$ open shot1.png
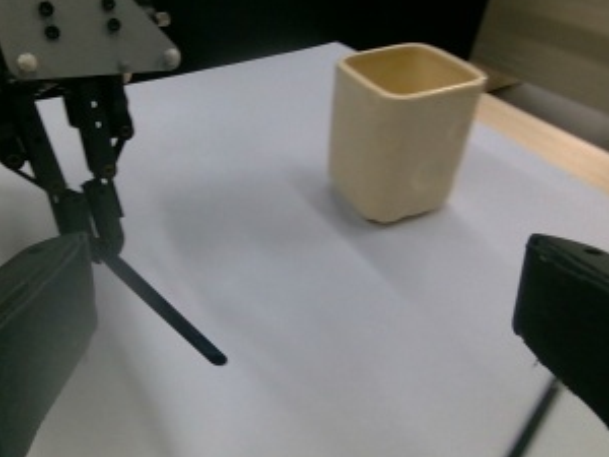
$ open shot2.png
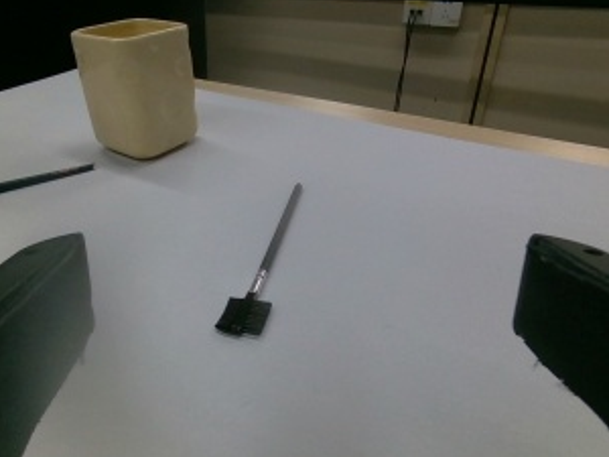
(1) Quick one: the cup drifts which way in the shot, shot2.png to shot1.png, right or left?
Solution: right
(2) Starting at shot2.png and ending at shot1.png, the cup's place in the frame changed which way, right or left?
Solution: right
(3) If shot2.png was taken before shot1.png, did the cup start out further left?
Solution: yes
